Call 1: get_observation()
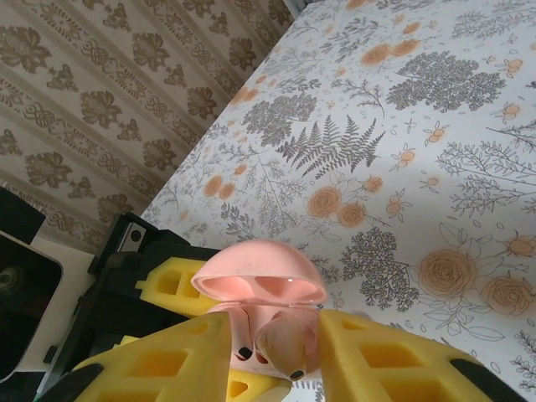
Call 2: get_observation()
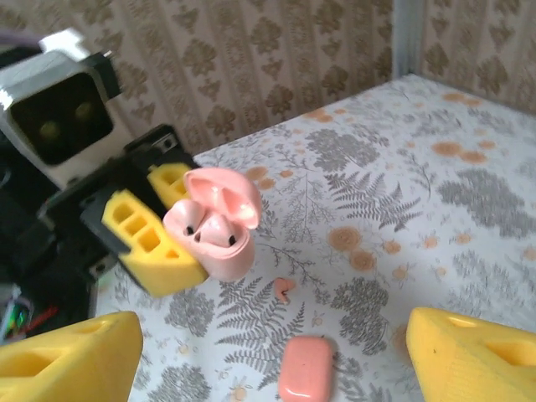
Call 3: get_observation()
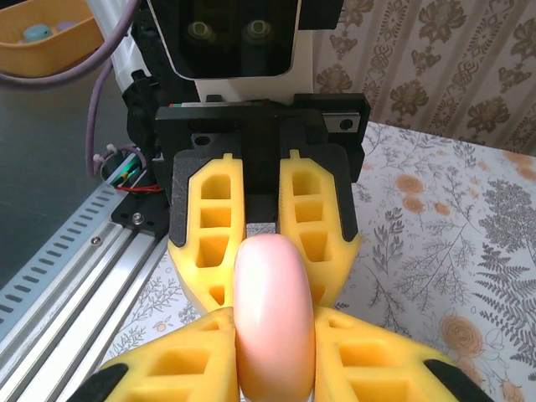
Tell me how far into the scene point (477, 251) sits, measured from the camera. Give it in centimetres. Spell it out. forty centimetres
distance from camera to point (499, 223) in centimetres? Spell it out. forty-three centimetres
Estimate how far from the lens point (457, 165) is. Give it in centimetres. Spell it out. fifty-one centimetres
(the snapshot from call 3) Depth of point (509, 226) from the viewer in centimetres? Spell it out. forty-three centimetres
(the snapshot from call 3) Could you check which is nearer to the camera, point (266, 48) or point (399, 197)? point (266, 48)
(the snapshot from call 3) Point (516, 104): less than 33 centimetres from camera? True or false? false
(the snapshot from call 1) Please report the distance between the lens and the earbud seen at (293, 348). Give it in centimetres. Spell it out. nine centimetres
